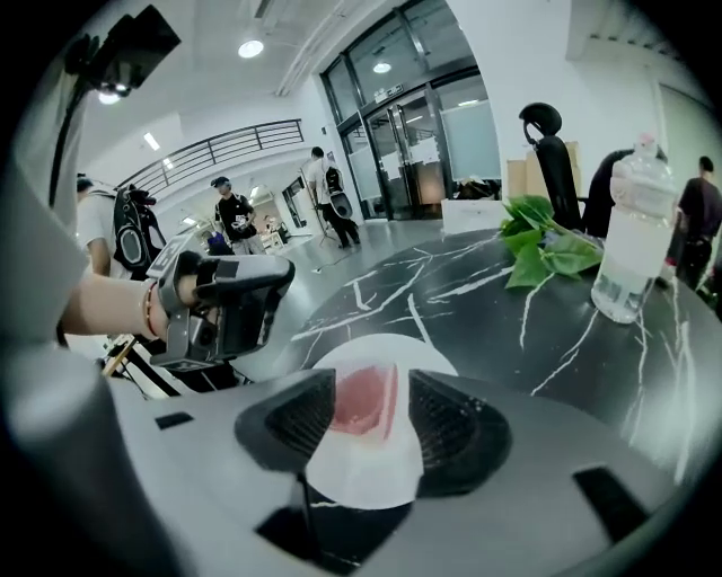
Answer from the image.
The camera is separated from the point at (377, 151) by 11 feet.
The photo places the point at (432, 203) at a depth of 10 feet.
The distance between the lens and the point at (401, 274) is 1 foot.
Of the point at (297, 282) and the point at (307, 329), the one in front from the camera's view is the point at (307, 329).
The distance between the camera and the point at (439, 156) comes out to 8 feet.
